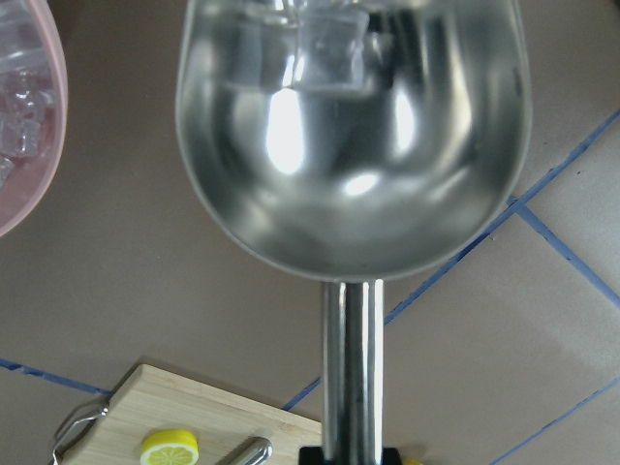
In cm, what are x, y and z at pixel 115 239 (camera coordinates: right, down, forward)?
(-15.3, 0.7, 35.1)

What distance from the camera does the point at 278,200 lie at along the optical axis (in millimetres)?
135

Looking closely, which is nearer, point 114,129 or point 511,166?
point 511,166

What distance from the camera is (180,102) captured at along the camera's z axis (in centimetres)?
15.0

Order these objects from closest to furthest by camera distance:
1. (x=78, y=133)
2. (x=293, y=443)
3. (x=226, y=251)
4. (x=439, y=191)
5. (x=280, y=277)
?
(x=439, y=191), (x=78, y=133), (x=226, y=251), (x=280, y=277), (x=293, y=443)

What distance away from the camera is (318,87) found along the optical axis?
14.0 centimetres

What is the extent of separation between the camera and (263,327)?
0.438 m

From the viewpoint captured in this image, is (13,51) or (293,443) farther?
(293,443)

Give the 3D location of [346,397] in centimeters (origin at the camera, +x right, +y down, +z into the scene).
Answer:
(0.9, 4.3, 11.4)

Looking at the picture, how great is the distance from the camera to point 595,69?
0.348 m

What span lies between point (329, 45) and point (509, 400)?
0.609 meters

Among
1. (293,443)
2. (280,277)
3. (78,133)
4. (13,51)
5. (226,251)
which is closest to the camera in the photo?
(13,51)

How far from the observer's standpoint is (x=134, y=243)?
356 mm

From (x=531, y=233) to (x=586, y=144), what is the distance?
0.311ft

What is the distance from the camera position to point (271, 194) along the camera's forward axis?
0.136 meters

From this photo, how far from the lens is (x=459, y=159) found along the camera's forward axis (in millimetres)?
138

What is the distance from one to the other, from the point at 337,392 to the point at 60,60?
0.601ft

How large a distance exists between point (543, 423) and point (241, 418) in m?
0.468

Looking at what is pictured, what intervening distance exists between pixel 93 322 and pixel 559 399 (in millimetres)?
616

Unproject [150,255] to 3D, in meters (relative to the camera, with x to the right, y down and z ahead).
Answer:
(-0.131, 0.020, 0.365)

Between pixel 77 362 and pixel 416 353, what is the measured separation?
13.75 inches

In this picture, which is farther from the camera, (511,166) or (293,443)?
(293,443)

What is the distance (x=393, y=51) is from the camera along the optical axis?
0.142 metres
